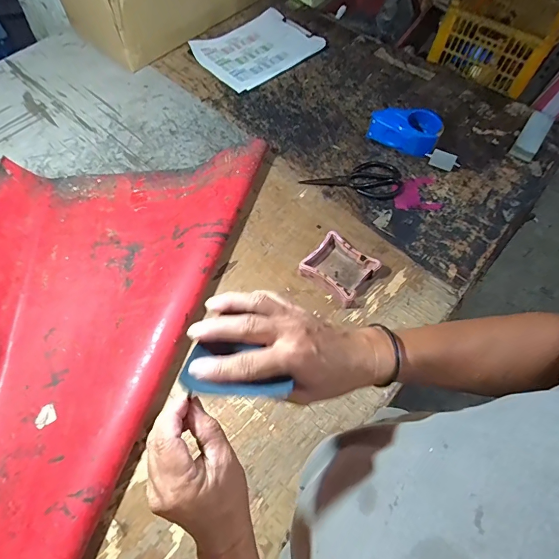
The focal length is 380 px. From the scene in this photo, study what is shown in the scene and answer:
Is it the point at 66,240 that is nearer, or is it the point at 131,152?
the point at 66,240

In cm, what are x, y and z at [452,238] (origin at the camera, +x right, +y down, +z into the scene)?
(35.2, -8.2, 76.8)

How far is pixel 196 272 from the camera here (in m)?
0.661

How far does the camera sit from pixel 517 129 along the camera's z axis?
90.2 centimetres

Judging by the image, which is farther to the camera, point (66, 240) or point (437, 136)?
point (437, 136)

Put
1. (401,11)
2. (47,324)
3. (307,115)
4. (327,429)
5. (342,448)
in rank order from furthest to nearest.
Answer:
(401,11), (307,115), (47,324), (327,429), (342,448)

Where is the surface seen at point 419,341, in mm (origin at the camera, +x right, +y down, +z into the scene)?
(136, 60, 366)

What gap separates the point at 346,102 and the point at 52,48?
2.528ft

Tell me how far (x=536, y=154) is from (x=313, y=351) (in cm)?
86.1

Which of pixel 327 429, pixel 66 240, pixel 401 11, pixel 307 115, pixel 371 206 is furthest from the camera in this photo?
pixel 401 11

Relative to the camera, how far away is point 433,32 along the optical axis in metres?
1.085

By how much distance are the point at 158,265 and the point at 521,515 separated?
623 millimetres

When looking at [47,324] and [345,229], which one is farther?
[345,229]

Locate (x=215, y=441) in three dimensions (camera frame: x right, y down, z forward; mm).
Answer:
(-53, 134, 312)

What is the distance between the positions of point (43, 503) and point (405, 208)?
79.6 cm

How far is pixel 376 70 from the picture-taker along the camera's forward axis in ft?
3.164

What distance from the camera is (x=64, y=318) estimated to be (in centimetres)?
66.6

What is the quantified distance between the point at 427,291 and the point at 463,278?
0.082 meters

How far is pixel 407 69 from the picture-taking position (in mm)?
977

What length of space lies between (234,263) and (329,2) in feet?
3.092

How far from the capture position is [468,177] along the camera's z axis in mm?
844

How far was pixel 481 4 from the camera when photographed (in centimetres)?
91.9

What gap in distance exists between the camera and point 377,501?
0.956ft
